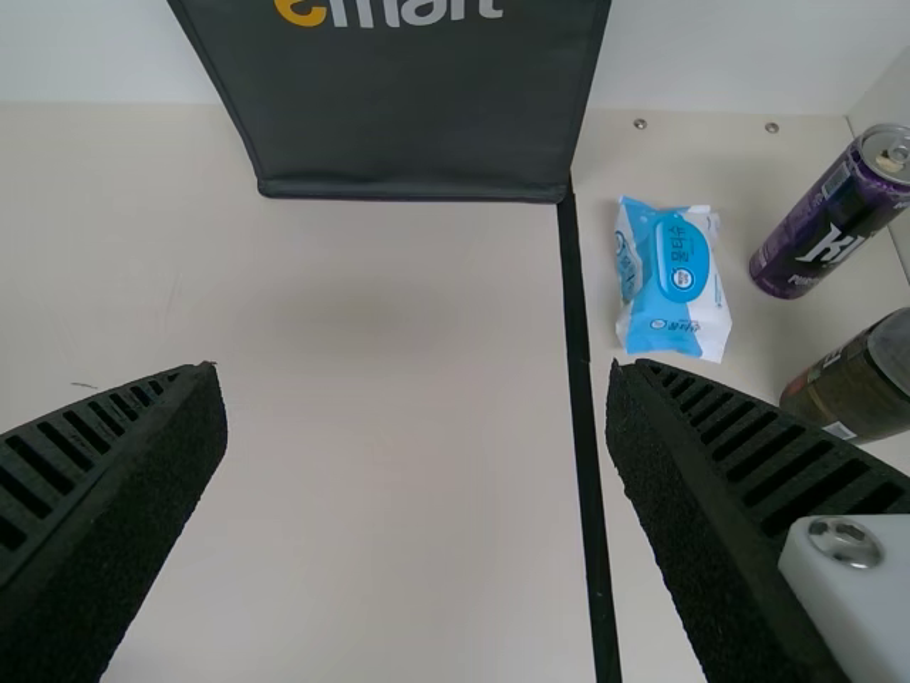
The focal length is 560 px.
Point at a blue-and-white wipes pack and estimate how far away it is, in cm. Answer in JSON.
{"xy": [674, 302], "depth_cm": 44.0}
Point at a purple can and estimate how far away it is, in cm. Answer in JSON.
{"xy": [860, 192], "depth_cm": 38.7}
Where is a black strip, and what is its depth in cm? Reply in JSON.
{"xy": [573, 283], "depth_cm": 50.7}
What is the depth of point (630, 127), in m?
0.590
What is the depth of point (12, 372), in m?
0.464
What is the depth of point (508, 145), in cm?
48.8
